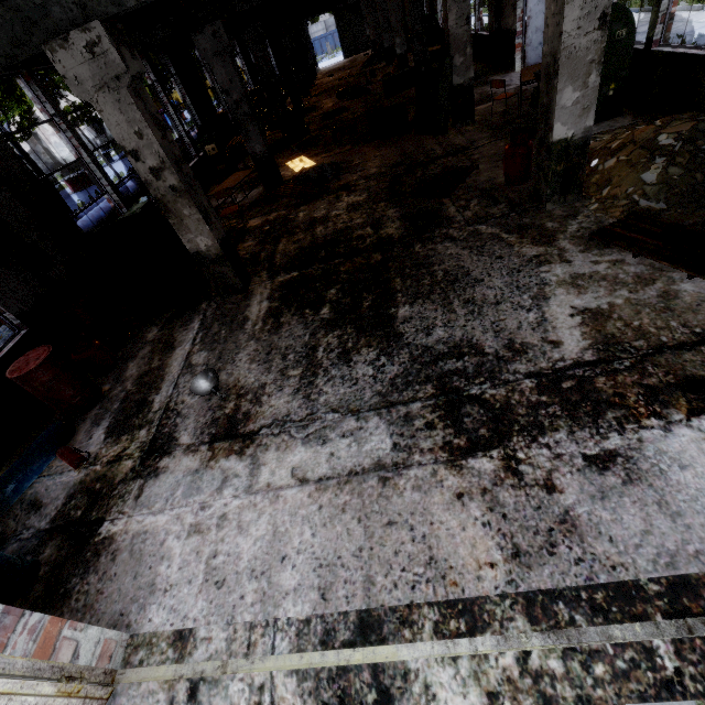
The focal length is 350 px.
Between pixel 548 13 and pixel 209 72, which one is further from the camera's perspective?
pixel 209 72

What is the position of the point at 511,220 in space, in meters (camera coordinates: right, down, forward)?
(2.68, -2.22, 5.93)

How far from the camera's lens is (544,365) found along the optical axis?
3756 mm

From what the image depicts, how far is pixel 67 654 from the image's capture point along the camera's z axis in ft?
8.32

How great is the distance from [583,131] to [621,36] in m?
3.86

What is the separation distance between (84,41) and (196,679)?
6.75 meters

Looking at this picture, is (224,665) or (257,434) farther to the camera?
(257,434)

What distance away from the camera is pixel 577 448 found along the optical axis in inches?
121

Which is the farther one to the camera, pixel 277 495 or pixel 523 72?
pixel 523 72

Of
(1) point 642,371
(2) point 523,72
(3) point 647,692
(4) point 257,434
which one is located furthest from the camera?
(2) point 523,72

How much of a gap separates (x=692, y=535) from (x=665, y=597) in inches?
19.3

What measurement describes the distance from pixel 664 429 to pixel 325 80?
34.0 metres

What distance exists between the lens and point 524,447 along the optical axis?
320 cm

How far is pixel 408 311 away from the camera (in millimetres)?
5027

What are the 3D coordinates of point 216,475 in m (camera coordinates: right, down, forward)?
(-1.52, 1.38, 3.95)

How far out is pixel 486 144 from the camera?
869 cm

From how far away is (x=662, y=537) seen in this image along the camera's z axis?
2.49 metres

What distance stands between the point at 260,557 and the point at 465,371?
9.14 ft

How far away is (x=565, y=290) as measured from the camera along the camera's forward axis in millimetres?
4445

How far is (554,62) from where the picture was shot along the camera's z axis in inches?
183

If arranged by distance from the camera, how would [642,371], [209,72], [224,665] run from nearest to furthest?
[224,665]
[642,371]
[209,72]

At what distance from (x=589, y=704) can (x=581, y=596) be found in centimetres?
55

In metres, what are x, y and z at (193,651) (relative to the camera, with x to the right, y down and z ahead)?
(-1.27, 2.38, 2.80)
